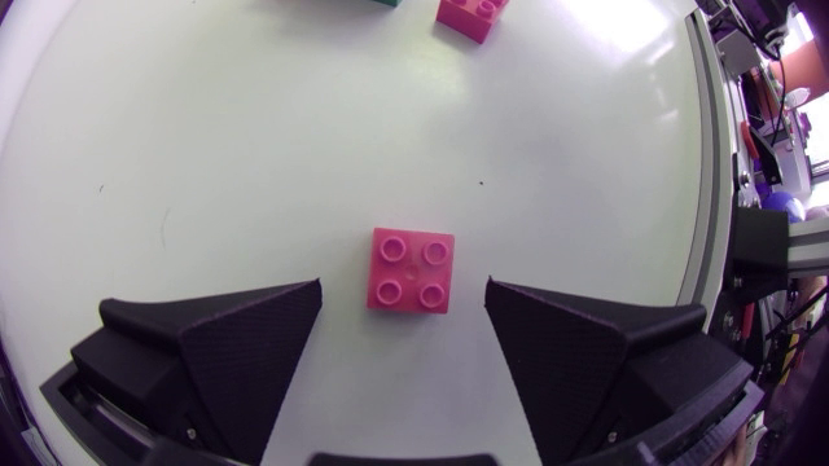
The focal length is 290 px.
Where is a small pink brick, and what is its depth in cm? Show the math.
Pixel: (412, 271)
Opposite edges: (369, 268), (451, 274)
Size in pixels = √((451 − 369)² + (274 − 268)²) = 82 px
Real size ≈ 3.1 cm
Distance from the camera = focal length × real size ÷ size in pixels = 290 × 3.1 ÷ 82 = 11.0 cm
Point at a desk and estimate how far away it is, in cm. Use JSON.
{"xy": [261, 155], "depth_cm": 12.9}
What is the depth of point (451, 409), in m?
0.120
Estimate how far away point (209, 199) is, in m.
0.125
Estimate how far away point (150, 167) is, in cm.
12.4
